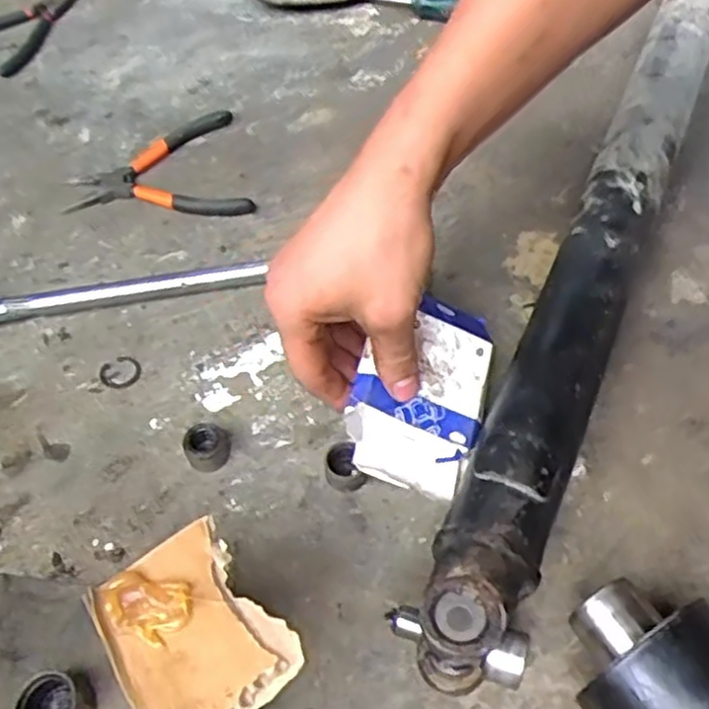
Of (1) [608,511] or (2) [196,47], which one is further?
(2) [196,47]

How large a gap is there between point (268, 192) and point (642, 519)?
1.132ft

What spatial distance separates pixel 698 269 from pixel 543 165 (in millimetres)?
139

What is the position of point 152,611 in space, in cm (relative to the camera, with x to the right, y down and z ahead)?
(-7.8, 9.9, 29.1)

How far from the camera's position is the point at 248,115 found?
61.4 centimetres

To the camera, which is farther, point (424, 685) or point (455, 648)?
point (424, 685)

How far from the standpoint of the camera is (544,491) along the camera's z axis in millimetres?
364

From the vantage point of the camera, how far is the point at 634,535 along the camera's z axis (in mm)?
406

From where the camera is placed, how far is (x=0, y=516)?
41.6 cm

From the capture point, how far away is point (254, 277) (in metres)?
0.514

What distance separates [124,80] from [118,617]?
0.485 metres

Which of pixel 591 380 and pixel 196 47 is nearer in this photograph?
pixel 591 380

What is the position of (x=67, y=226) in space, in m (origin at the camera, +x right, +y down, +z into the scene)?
(-0.208, -0.093, 0.551)

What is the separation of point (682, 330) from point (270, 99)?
36.7 centimetres

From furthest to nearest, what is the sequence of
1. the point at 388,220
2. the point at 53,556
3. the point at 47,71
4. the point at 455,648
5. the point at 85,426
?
the point at 47,71
the point at 85,426
the point at 53,556
the point at 388,220
the point at 455,648

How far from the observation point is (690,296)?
49.6 centimetres

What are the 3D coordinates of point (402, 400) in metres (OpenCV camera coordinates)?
(0.025, 0.024, 0.401)

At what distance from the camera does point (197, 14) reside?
26.56 inches

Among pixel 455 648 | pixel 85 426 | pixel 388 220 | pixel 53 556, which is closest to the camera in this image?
pixel 455 648

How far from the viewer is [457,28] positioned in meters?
0.336

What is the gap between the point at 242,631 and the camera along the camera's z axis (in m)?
0.288

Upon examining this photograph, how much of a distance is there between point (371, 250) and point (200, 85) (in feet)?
1.170

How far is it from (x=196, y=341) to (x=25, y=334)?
0.112 meters
